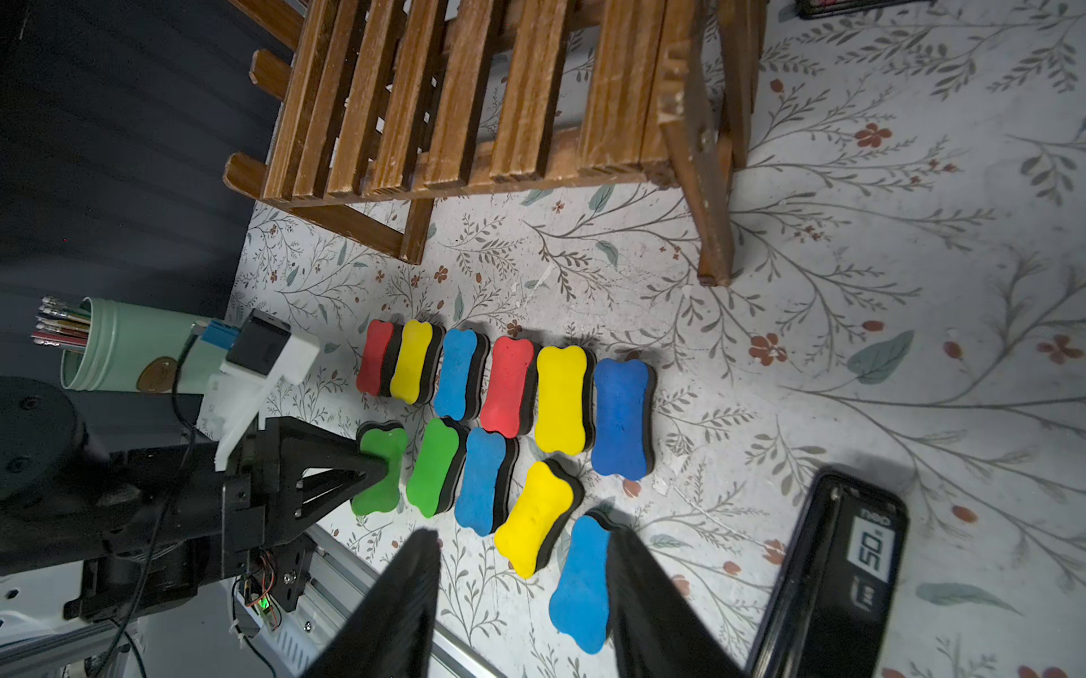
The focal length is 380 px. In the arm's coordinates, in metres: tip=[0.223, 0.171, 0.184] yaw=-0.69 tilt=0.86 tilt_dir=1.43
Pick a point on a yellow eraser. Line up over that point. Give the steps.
Yellow eraser: pixel (552, 495)
Spot straight below the gripper: (672, 479)
Error right in the picture ≈ -0.076 m
Error up in the picture ≈ -0.013 m
Picture right, in the arm's axes = (cos(yaw), sin(yaw)) = (cos(-0.69), sin(-0.69)) = (0.771, -0.637)
Picture up, in the arm's axes = (-sin(yaw), cos(yaw)) = (0.637, 0.771)
Move = error right × picture right + error up × picture up = -0.076 × (0.771, -0.637) + (-0.013) × (0.637, 0.771) = (-0.067, 0.038) m
Goal = tip + move = (0.223, 0.171) + (-0.067, 0.038) = (0.156, 0.209) m
Length of the move = √((-0.067)² + 0.038²) = 0.077 m
Lined up before the move (within 0.02 m)? 0.077 ≥ 0.02, so no
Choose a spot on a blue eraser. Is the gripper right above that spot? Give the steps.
Blue eraser: pixel (624, 382)
Spot straight below the gripper: (672, 479)
Error right in the picture ≈ -0.022 m
Error up in the picture ≈ 0.056 m
Picture right, in the arm's axes = (cos(yaw), sin(yaw)) = (cos(-0.69), sin(-0.69)) = (0.771, -0.637)
Picture up, in the arm's axes = (-sin(yaw), cos(yaw)) = (0.637, 0.771)
Move = error right × picture right + error up × picture up = -0.022 × (0.771, -0.637) + 0.056 × (0.637, 0.771) = (0.019, 0.057) m
Goal = tip + move = (0.223, 0.171) + (0.019, 0.057) = (0.242, 0.228) m
Length of the move = √(0.019² + 0.057²) = 0.060 m
Lined up (within 0.02 m)? 0.060 ≥ 0.02, so no
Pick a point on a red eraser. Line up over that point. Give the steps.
Red eraser: pixel (511, 387)
Spot straight below the gripper: (672, 479)
Error right in the picture ≈ -0.110 m
Error up in the picture ≈ 0.058 m
Picture right, in the arm's axes = (cos(yaw), sin(yaw)) = (cos(-0.69), sin(-0.69)) = (0.771, -0.637)
Picture up, in the arm's axes = (-sin(yaw), cos(yaw)) = (0.637, 0.771)
Move = error right × picture right + error up × picture up = -0.110 × (0.771, -0.637) + 0.058 × (0.637, 0.771) = (-0.048, 0.115) m
Goal = tip + move = (0.223, 0.171) + (-0.048, 0.115) = (0.175, 0.286) m
Length of the move = √((-0.048)² + 0.115²) = 0.125 m
Lined up before the move (within 0.02 m)? 0.125 ≥ 0.02, so no
